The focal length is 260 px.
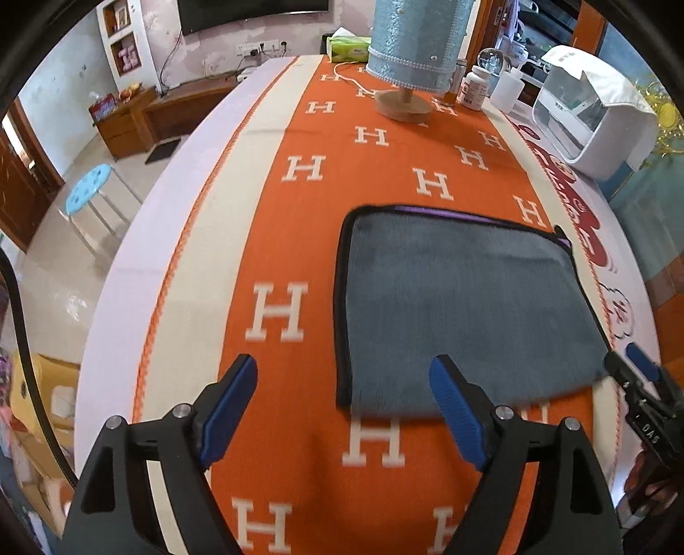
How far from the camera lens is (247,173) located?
27.1 centimetres

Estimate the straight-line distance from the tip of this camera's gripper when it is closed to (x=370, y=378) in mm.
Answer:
34

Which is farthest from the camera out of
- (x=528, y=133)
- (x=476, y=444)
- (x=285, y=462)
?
(x=528, y=133)

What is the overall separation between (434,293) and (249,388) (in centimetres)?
15.5

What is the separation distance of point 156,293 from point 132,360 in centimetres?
6.8

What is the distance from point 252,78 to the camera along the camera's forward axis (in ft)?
1.43

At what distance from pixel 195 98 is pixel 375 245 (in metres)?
2.00

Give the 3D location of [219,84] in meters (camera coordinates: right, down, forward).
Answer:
(-0.856, -1.453, 1.284)

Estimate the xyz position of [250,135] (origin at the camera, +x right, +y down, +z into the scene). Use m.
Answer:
(-0.127, -0.217, 0.310)

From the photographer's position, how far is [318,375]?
0.596 feet

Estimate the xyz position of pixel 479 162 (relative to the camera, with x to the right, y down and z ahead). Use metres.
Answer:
(0.203, -0.186, 0.311)

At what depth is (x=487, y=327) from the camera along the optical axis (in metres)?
0.19

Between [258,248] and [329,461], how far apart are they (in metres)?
0.18

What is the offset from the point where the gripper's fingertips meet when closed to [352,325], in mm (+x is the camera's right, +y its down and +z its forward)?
(8, -11, 44)

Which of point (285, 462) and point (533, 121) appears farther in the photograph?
point (533, 121)

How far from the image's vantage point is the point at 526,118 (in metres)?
0.46

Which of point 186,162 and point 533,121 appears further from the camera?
point 533,121

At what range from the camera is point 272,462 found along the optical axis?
151 mm

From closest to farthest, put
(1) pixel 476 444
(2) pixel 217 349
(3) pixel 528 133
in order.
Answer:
(1) pixel 476 444 < (2) pixel 217 349 < (3) pixel 528 133

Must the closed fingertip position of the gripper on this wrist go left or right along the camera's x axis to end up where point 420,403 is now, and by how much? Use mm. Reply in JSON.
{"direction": "right", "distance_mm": 52}

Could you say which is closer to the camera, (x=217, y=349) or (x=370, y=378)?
(x=370, y=378)

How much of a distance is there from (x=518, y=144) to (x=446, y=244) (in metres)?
0.37

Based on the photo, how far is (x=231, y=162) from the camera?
28.1cm

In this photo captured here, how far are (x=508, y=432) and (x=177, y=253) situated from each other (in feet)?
0.91

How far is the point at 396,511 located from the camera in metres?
0.14

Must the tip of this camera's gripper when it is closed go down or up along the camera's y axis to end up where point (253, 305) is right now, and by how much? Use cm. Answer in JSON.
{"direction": "up", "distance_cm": 2.2}

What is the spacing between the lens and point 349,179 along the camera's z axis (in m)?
0.27
